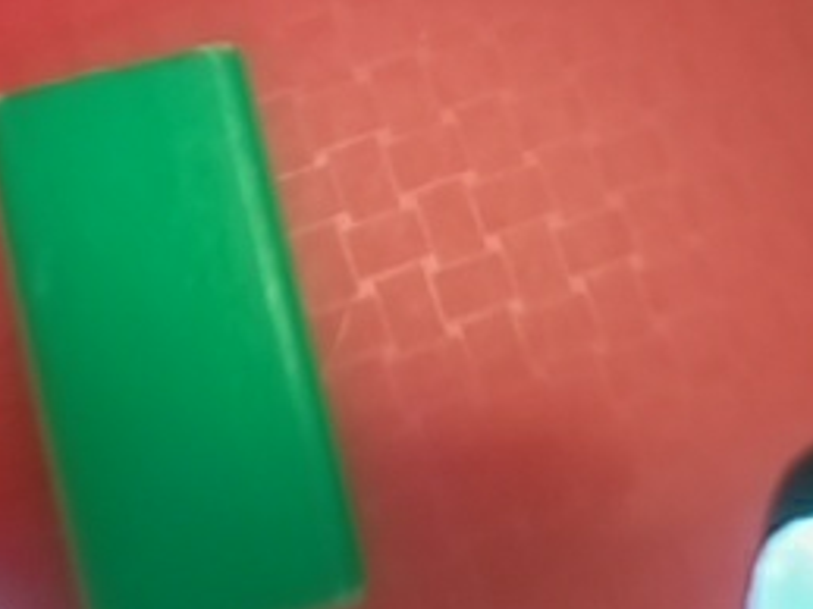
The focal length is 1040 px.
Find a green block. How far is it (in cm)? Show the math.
Pixel: (174, 371)
Opposite edges: (35, 387), (304, 322)
Size in the image = √((304 − 35)² + (387 − 322)²) = 277 px
True size ≈ 2.8 cm
Depth = focal length × true size / size in the image = 1040 × 2.8 / 277 = 10.5 cm
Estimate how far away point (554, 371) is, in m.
0.126
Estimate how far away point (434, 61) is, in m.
0.129
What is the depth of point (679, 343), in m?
0.128
